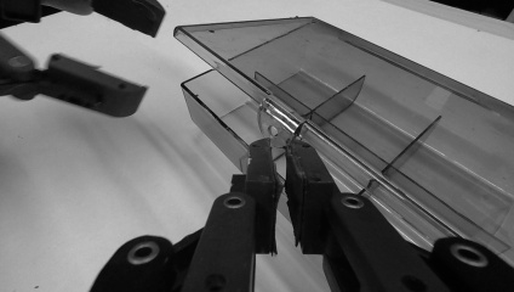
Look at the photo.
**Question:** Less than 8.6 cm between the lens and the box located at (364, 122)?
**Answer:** no

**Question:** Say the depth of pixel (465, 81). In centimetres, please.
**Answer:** 23.3 cm

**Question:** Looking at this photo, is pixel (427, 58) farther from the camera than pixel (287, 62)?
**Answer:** yes

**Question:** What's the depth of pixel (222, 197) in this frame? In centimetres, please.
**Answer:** 7.2 cm

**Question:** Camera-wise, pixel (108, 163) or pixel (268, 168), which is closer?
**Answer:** pixel (268, 168)

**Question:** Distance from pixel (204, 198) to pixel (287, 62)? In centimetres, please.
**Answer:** 13.1 cm

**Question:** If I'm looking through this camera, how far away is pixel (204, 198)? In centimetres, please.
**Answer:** 16.7 cm

